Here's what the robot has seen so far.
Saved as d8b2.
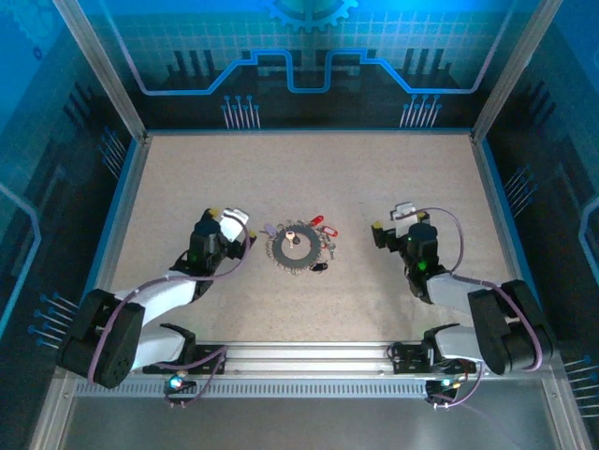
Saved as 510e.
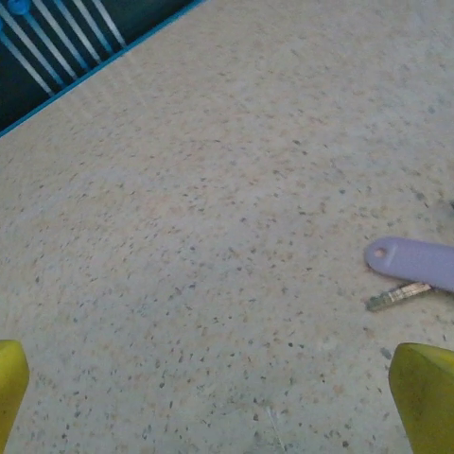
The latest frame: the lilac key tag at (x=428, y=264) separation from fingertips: 0.130 metres
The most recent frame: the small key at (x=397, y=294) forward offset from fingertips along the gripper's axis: 0.071 metres
